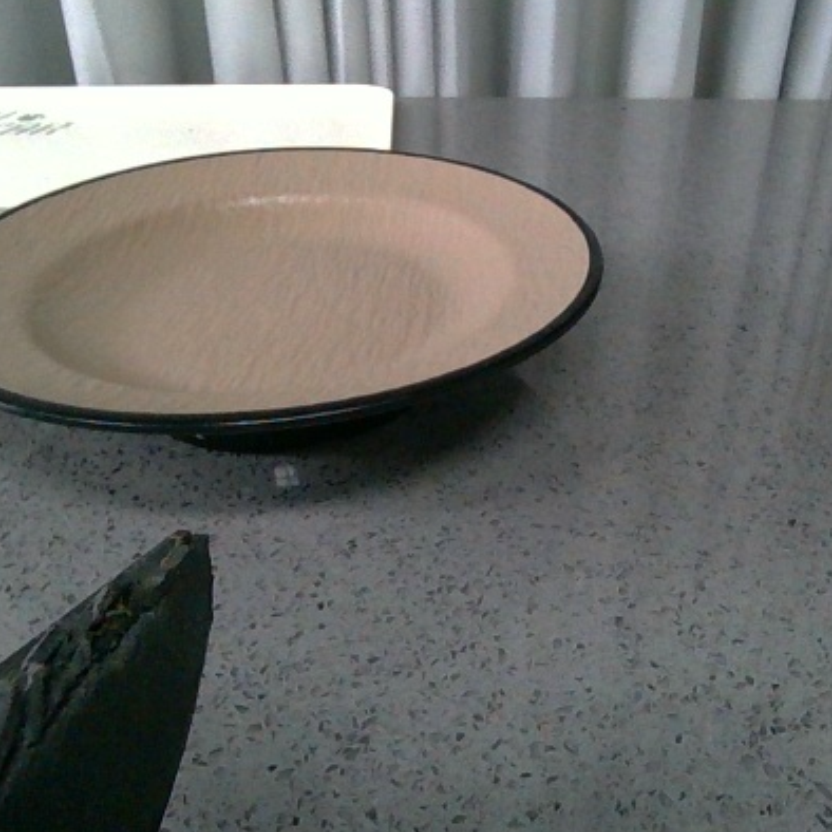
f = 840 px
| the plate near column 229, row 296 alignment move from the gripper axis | 3.9in to the left, 2.6in down |
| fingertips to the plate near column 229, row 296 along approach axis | 8.4in |
